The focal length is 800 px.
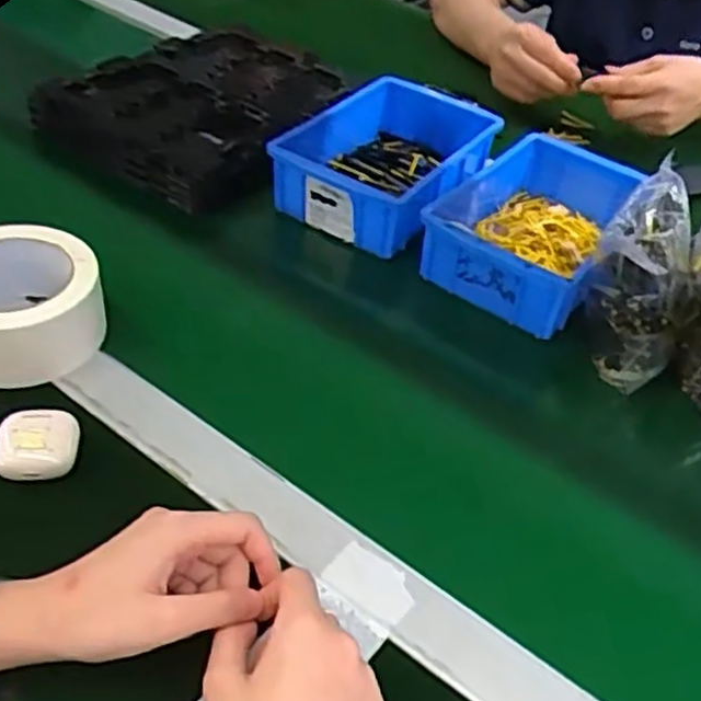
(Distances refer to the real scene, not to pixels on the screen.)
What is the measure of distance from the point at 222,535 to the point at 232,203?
39.3cm

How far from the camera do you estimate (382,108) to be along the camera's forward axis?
0.804 metres

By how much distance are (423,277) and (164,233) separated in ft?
0.812

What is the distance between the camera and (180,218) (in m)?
0.719

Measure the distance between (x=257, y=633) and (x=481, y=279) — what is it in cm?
34.0

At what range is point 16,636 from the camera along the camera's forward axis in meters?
0.372

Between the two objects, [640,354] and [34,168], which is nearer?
[640,354]

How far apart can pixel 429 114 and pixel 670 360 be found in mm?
359

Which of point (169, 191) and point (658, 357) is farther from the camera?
point (169, 191)

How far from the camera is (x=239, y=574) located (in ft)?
1.418

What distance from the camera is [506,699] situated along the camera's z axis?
417 millimetres

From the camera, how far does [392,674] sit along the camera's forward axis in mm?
415

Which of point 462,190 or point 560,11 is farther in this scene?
point 560,11

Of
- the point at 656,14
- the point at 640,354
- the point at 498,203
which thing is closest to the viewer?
the point at 640,354

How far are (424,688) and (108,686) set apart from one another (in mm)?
158

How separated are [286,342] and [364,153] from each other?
0.663 ft

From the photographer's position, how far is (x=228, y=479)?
494 mm

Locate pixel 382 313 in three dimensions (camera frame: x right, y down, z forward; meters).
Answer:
(0.027, -0.031, 0.669)

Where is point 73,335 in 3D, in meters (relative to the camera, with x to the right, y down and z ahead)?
(-0.186, -0.010, 0.544)

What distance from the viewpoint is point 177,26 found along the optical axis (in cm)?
94.8

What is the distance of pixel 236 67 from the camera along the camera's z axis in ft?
2.761

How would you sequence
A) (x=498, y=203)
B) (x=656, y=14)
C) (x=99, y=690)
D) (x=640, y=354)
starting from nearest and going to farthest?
1. (x=99, y=690)
2. (x=640, y=354)
3. (x=498, y=203)
4. (x=656, y=14)

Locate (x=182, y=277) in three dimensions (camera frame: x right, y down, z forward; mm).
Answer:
(-163, -71, 782)
